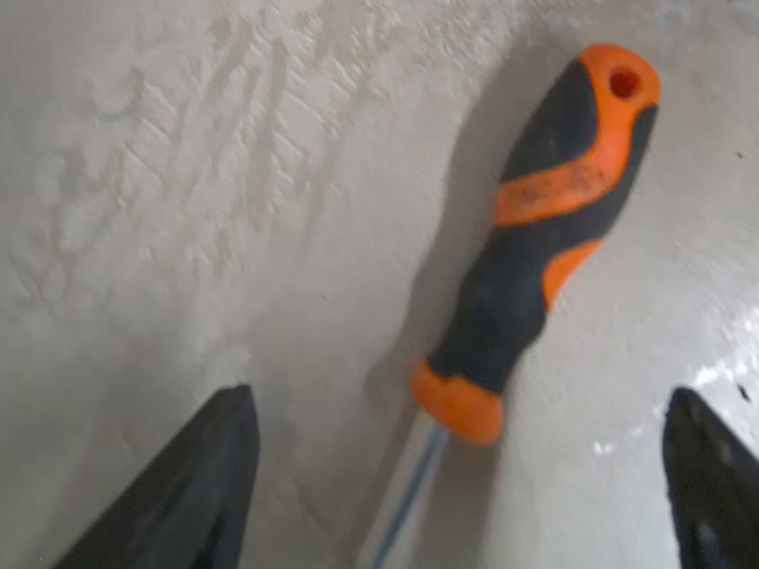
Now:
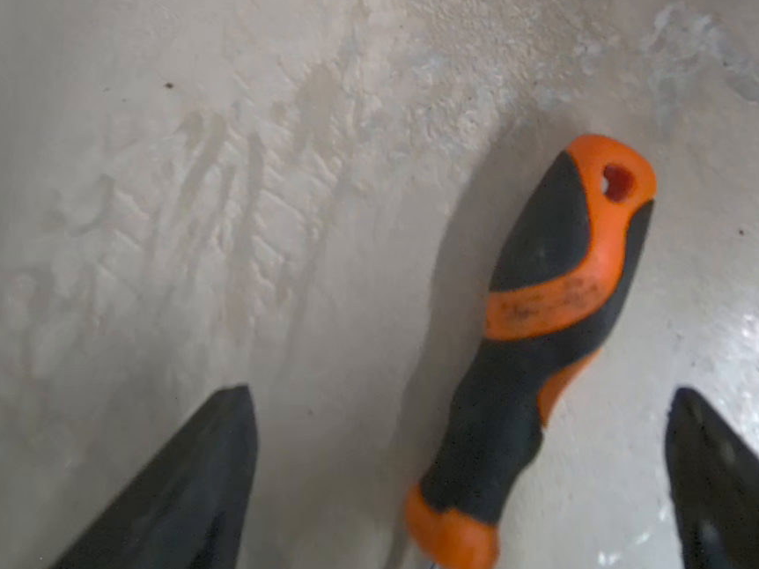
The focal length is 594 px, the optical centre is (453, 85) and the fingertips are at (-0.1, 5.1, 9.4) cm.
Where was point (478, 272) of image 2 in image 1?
[487, 176]
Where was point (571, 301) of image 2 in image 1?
[578, 185]
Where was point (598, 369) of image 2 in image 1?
[600, 265]
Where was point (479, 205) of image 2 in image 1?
[489, 116]
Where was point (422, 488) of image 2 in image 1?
[430, 360]
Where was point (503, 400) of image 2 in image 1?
[511, 278]
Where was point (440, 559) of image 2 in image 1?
[448, 423]
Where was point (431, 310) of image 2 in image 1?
[442, 209]
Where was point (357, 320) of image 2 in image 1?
[371, 214]
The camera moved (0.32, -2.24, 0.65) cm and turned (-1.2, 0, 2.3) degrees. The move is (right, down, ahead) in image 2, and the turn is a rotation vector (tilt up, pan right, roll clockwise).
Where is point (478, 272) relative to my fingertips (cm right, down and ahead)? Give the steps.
Match in image 1: (487, 176)
Lens distortion: small
Corrected for the turn = (487, 176) rotated by (1.2, 0, -2.3) degrees = (490, 162)
Shift in y = 162 - 272 = -110 px
Pixels from centre = 162 - 85 = 77 px
Depth = (focal length * move down - pixels from centre * move ahead) / shift = (594 * (-2.24) - 77 * 0.65) / (-110) = (-1330.56 - 50.05) / (-110) = -1380.61 / (-110) = 12.6 cm
Right of the camera ~ 0.5 cm
Down from the camera ~ 3.7 cm
Offset = (right, down, depth) - fingertips = (0.5, 3.7, 12.6) - (-0.1, 5.1, 9.4) = (0.6, -1.4, 3.2) cm
Between the fingers? no
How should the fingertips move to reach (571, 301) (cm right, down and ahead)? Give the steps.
Match in image 1: (578, 185)
Lens distortion: small
Corrected for the turn = (578, 185) rotated by (1.2, 0, -2.3) degrees = (581, 167)
Shift in y = 167 - 301 = -134 px
Pixels from centre = 167 - 85 = 82 px
Depth = (focal length * move down - pixels from centre * move ahead) / shift = (594 * (-2.24) - 82 * 0.65) / (-134) = (-1330.56 - 53.3) / (-134) = -1383.86 / (-134) = 10.3 cm
Right of the camera ~ 2.1 cm
Down from the camera ~ 3.5 cm
Offset = (right, down, depth) - fingertips = (2.1, 3.5, 10.3) - (-0.1, 5.1, 9.4) = (2.2, -1.6, 0.9) cm
Between the fingers? maybe
